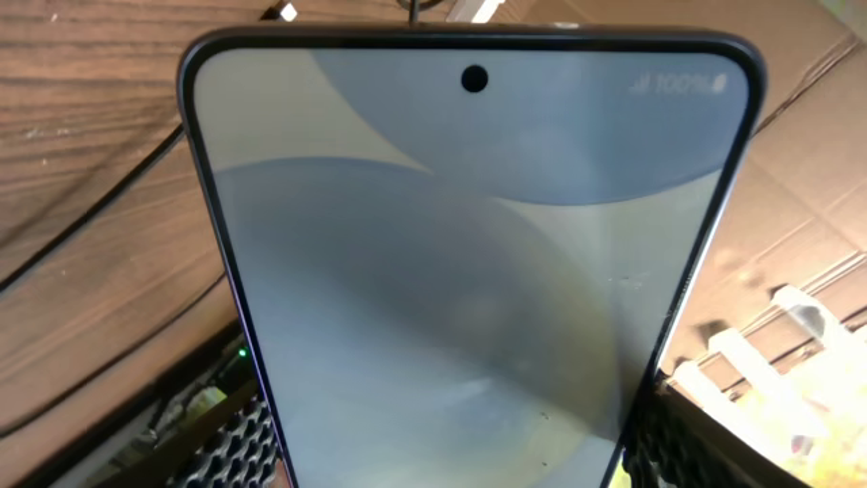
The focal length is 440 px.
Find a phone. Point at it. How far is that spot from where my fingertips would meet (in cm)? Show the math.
Where the fingertips would meet: at (430, 400), depth ≈ 9.5 cm
Phone: at (468, 176), depth ≈ 6.8 cm
Forward = object depth − fingertip depth = 6.8 − 9.5 = -2.7 cm
Right of the fingertips ≈ 0.6 cm
Down from the fingertips ≈ -4.4 cm
Straight-line distance = √(forward² + right² + down²) = √((-2.7)² + 0.6² + (-4.4)²) = 5.2 cm
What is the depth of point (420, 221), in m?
0.072
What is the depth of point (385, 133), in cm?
6.5
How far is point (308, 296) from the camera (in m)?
0.079
